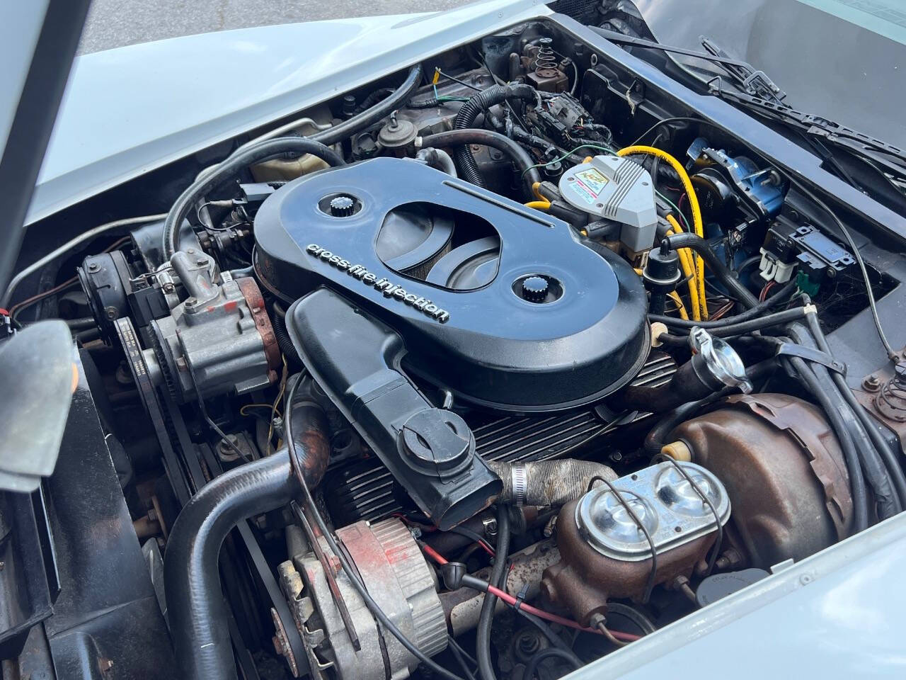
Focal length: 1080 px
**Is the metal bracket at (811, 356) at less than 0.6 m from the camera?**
Nope

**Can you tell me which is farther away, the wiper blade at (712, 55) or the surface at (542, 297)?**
The wiper blade at (712, 55)

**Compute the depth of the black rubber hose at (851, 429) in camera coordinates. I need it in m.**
1.3 m

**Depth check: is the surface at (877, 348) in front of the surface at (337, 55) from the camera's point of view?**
Yep

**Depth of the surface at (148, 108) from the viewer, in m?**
1.8 m

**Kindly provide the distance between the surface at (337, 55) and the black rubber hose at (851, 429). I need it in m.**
1.1 m

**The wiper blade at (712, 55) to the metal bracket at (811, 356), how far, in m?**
0.8 m

